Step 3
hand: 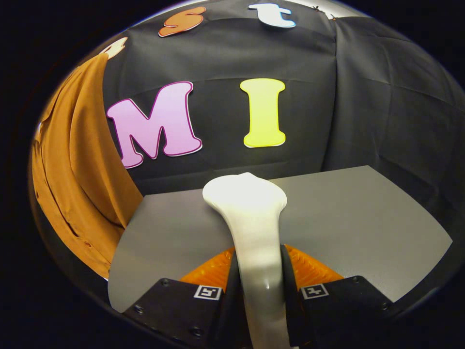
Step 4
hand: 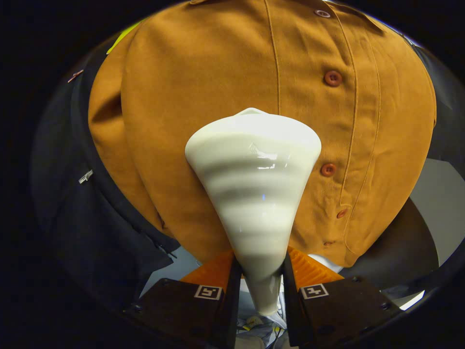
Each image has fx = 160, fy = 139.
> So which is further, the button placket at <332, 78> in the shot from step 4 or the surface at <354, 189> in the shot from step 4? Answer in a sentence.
Between the button placket at <332, 78> in the shot from step 4 and the surface at <354, 189> in the shot from step 4, the one lying at greater depth is the surface at <354, 189> in the shot from step 4.
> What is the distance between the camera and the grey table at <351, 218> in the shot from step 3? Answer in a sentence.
Measured from the camera, the grey table at <351, 218> in the shot from step 3 is 171 mm away.
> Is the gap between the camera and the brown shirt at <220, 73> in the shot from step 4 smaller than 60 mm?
No
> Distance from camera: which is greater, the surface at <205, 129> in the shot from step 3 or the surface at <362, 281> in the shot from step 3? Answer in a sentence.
Seen from the camera, of the surface at <205, 129> in the shot from step 3 and the surface at <362, 281> in the shot from step 3 the further one is the surface at <205, 129> in the shot from step 3.
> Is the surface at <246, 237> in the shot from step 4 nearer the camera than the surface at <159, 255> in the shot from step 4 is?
Yes
